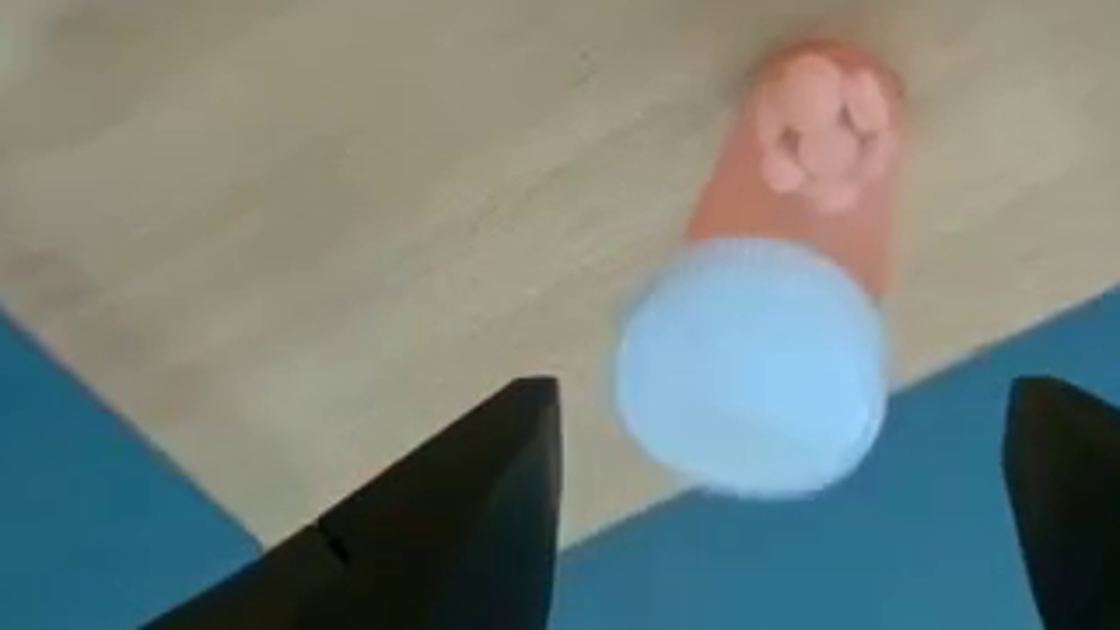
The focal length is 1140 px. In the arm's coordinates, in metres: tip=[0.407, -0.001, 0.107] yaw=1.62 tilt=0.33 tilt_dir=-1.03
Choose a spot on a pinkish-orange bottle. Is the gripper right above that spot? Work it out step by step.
Pinkish-orange bottle: pixel (775, 288)
Where the gripper would land: (817, 434)
Error right in the image ≈ -0.005 m
Error up in the image ≈ 0.014 m
Image right, in the arm's axes = (cos(yaw), sin(yaw)) = (cos(1.62), sin(1.62)) = (-0.049, 0.999)
Image up, in the arm's axes = (-sin(yaw), cos(yaw)) = (-0.999, -0.049)
Move = error right × image right + error up × image up = -0.005 × (-0.049, 0.999) + 0.014 × (-0.999, -0.049) = (-0.014, -0.006) m
Goal = tip + move = (0.407, -0.001) + (-0.014, -0.006) = (0.393, -0.007) m
Length of the move = √((-0.014)² + (-0.006)²) = 0.015 m
Lined up (within 0.02 m)? 0.015 < 0.02, so yes
